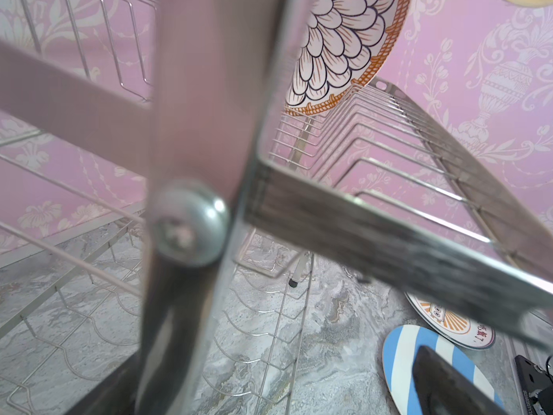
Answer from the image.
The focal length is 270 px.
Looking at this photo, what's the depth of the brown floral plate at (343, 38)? The z-distance from the camera to the brown floral plate at (343, 38) is 24.6 centimetres.
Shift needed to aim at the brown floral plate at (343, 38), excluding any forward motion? In the wrist camera view, aligning the jaws with the brown floral plate at (343, 38) takes a move of 5.5 centimetres right and 10.9 centimetres up.
